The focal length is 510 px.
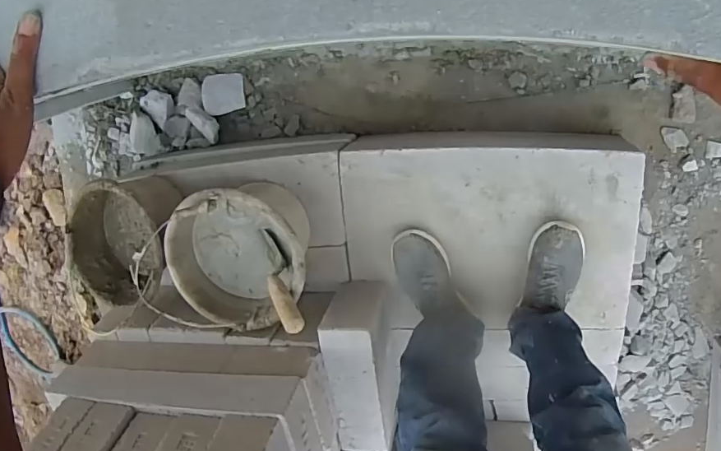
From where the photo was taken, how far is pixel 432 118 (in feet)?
3.707

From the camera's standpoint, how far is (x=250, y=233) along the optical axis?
96.6cm

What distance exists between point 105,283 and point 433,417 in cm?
78.0

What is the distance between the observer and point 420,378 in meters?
0.778

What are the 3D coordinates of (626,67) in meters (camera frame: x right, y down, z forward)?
(0.558, -0.367, 0.962)

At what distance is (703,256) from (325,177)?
3.033 ft

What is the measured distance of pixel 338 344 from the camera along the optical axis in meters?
0.887

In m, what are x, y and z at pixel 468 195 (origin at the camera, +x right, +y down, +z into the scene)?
(0.207, -0.059, 0.957)

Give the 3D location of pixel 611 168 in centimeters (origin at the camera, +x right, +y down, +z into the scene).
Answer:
(46.5, -11.9, 86.8)

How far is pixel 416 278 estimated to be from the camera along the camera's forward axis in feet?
3.208

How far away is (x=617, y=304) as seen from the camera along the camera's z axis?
0.961 m

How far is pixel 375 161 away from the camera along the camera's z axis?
0.973 meters

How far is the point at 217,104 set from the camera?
120.4 centimetres

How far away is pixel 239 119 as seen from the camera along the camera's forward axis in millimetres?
1215

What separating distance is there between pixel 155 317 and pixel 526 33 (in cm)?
97.3
